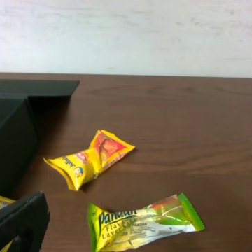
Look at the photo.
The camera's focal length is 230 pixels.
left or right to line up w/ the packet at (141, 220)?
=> left
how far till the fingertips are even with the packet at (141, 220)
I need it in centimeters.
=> 10.8
